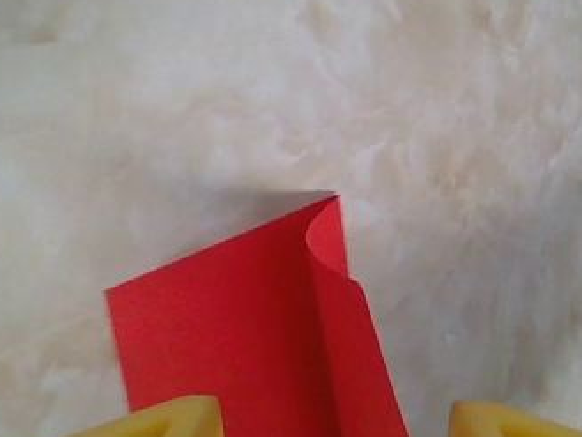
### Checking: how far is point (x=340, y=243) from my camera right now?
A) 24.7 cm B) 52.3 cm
A

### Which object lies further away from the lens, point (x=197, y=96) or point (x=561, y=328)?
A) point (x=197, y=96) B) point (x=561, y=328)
B

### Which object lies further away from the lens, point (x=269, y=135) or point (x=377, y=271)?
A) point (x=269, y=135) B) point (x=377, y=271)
B

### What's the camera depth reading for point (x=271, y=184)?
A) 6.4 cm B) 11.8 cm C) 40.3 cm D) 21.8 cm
D

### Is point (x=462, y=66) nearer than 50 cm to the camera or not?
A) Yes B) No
A

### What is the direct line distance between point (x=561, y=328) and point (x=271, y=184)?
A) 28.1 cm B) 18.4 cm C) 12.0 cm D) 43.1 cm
A

